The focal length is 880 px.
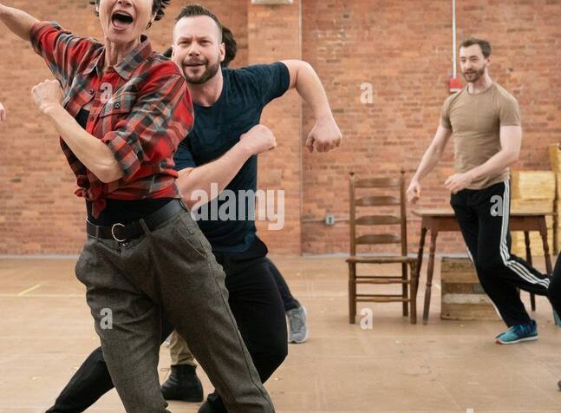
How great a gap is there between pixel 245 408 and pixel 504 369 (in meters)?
2.98

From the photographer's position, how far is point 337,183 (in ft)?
40.6

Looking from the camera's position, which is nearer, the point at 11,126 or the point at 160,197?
the point at 160,197

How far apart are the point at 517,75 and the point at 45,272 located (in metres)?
6.80

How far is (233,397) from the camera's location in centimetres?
233

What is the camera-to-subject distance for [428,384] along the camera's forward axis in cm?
458

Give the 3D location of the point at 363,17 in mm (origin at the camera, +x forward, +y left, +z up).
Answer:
(12304, -1133, 2579)

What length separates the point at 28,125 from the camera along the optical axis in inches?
488

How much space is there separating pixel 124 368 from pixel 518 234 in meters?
9.45

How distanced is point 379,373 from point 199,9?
2.57m

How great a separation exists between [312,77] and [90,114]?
1.17 meters

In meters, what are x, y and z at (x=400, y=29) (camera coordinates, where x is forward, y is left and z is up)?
(12.31, -1.63, 2.42)

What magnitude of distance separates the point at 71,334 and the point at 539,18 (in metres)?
8.65

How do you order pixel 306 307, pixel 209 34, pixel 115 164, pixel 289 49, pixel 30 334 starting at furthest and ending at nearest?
pixel 289 49 > pixel 306 307 > pixel 30 334 > pixel 209 34 > pixel 115 164

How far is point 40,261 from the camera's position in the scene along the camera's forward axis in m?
11.8

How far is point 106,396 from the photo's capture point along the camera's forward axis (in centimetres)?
428

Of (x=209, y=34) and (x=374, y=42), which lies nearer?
(x=209, y=34)

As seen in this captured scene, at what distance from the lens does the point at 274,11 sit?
1188cm

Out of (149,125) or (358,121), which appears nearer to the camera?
(149,125)

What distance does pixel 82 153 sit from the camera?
2.03 m

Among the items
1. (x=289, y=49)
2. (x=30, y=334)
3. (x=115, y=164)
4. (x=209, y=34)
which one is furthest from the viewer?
(x=289, y=49)

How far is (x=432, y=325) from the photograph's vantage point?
6.53m

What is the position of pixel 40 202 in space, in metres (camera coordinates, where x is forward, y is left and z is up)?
(12.44, 3.42, 0.06)
